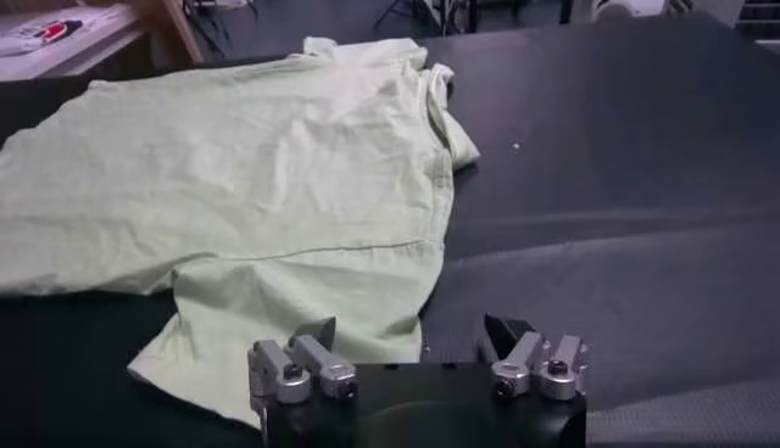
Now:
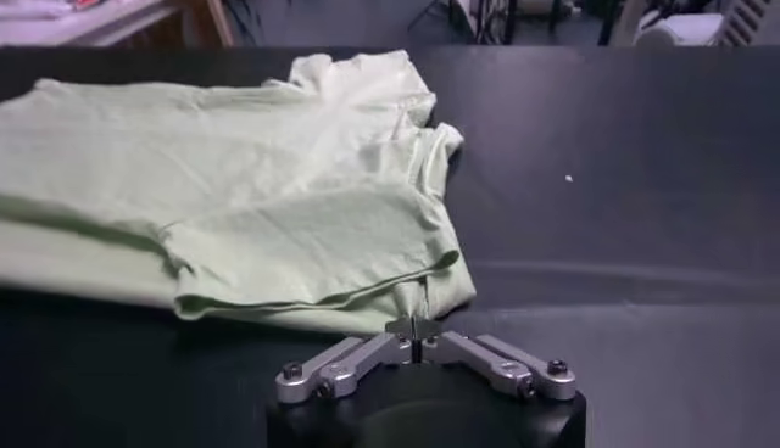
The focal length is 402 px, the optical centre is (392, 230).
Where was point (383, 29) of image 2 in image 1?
[350, 31]
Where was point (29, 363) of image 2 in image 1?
[56, 354]
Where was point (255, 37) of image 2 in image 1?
[224, 50]
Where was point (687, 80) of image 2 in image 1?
[621, 50]
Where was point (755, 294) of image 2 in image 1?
[670, 224]
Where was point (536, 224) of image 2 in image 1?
[488, 189]
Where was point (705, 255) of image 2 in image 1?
[631, 198]
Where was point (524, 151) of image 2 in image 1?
[476, 128]
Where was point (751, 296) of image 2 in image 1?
[667, 226]
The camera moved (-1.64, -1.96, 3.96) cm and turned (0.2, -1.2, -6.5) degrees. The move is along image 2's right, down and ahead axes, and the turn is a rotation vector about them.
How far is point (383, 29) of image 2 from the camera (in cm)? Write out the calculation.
Match in image 1: (350, 31)
Lens distortion: small
With the camera's turn undone = (350, 31) rotated by (-0.2, 1.2, 6.5) degrees = (381, 30)
Parallax in x = 381 - 383 = -2 px, too small to triangulate
Estimated depth ~ 316.2 cm
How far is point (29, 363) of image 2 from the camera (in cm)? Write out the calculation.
Match in image 1: (56, 354)
Lens distortion: small
With the camera's turn undone = (56, 354) rotated by (-0.2, 1.2, 6.5) degrees = (58, 316)
Parallax in y = 316 - 363 = -47 px
Pixels from centre = 316 - 230 = 86 px
Depth = (focal length * move down - pixels from centre * move ahead) / parallax = (402 * (-1.96) - 86 * 3.96) / (-47) = (-787.92 - 340.56) / (-47) = -1128.48 / (-47) = 24.0 cm
